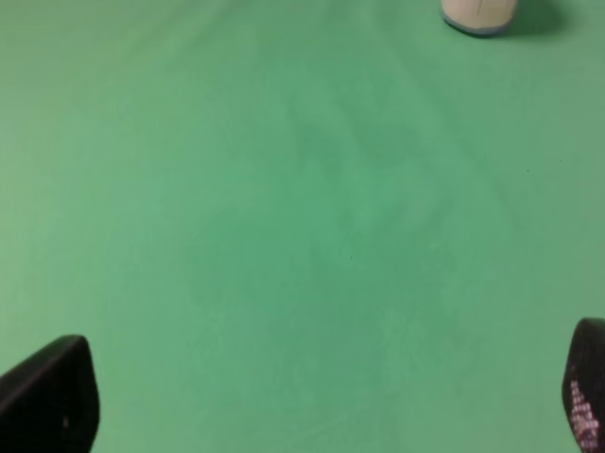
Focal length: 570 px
deeper object, the spot at <549, 193> vs the spot at <259, 54>:
the spot at <259, 54>
farther from lens, the spot at <88, 17> or the spot at <381, 420>:
the spot at <88, 17>
line length the spot at <66, 293> to the spot at <259, 54>:
9.9 inches
range the spot at <381, 420> to the spot at <283, 142>:
8.5 inches
the spot at <283, 142> vs the spot at <604, 295> farther:
the spot at <283, 142>
